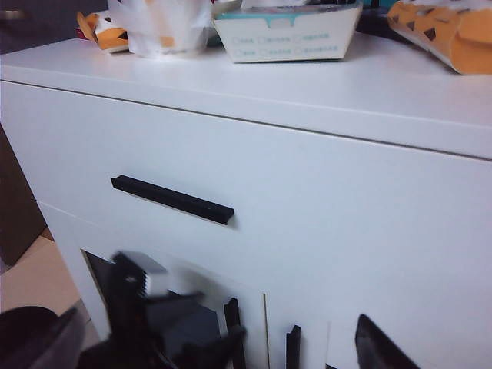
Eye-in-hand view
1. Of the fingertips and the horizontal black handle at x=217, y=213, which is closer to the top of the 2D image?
The horizontal black handle at x=217, y=213 is nearer the top of the 2D image than the fingertips.
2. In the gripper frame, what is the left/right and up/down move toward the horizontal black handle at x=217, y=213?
In the tool frame, pointing the fingers straight at the horizontal black handle at x=217, y=213 calls for a shift of 25 millimeters to the left and 106 millimeters down.
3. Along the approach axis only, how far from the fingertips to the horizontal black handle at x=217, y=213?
In the gripper's forward direction, the gap from the tips to the horizontal black handle at x=217, y=213 measures 192 millimeters.
